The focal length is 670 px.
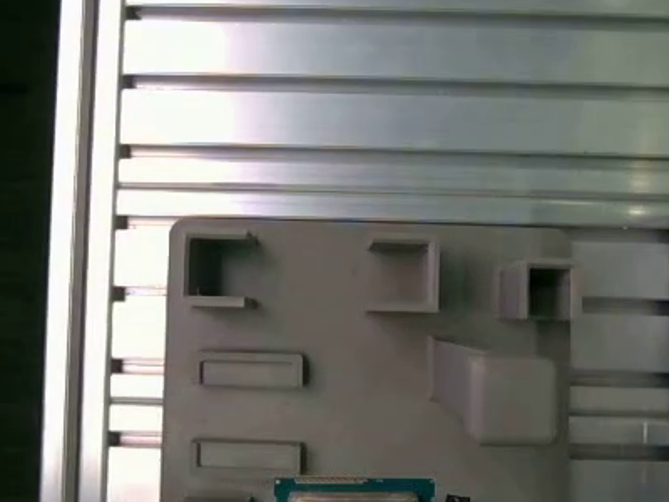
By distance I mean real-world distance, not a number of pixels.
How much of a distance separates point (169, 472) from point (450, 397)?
15.8 cm

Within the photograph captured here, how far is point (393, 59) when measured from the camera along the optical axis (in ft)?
1.244

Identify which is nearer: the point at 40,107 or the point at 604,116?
the point at 604,116

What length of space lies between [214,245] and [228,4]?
14.0cm

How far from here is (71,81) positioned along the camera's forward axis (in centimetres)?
37.4

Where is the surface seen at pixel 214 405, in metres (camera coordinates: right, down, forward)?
(-0.065, 0.084, 0.353)

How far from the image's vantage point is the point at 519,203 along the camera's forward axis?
1.223ft

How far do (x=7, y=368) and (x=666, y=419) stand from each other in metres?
1.154

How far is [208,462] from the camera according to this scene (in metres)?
0.342

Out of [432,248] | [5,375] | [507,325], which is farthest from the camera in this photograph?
[5,375]

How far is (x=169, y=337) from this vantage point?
1.174 feet

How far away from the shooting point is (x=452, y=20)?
0.382 m

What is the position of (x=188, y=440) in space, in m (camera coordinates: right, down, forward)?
(-0.079, 0.102, 0.350)

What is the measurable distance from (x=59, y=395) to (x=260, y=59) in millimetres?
219

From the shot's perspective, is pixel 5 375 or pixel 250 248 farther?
pixel 5 375

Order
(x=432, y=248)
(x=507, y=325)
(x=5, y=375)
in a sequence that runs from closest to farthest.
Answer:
(x=432, y=248)
(x=507, y=325)
(x=5, y=375)

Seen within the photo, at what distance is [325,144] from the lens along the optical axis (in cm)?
37.5

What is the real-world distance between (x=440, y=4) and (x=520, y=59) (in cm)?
5.5

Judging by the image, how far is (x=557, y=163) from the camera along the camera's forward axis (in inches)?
14.76

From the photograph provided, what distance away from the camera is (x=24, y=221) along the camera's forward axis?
1.223 m

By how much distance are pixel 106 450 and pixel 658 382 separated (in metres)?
0.308

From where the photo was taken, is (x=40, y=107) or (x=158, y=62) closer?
(x=158, y=62)

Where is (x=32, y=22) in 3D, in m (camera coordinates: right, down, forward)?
(-0.575, -0.435, 1.255)
